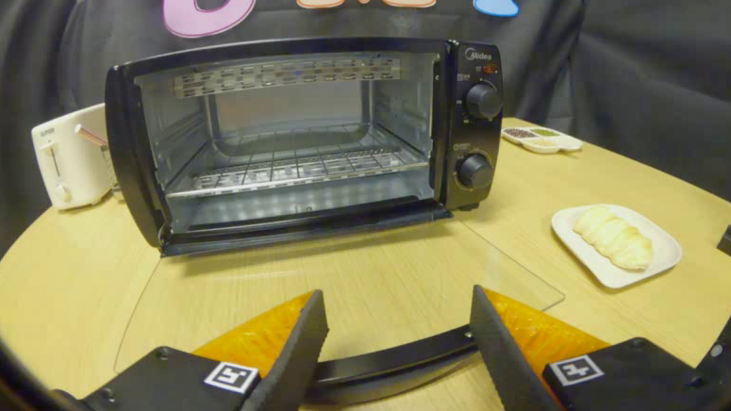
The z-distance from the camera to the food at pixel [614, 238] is 9 in.
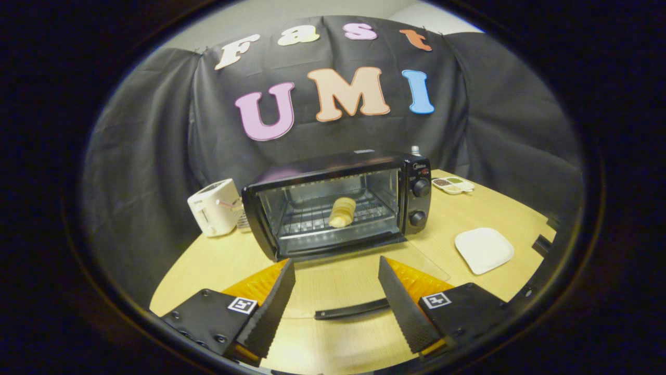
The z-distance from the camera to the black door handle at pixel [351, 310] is 7 in.
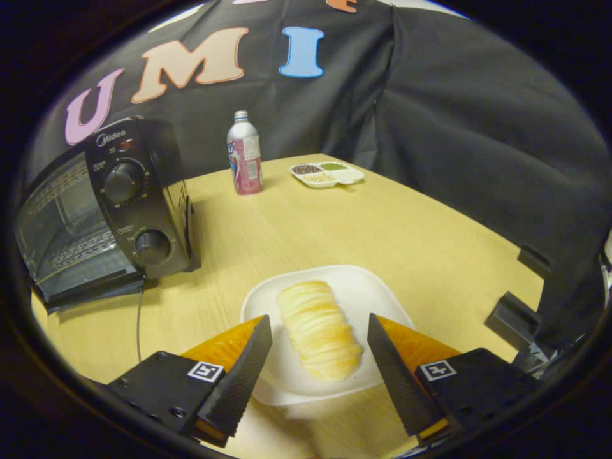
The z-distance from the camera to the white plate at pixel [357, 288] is 8 in.
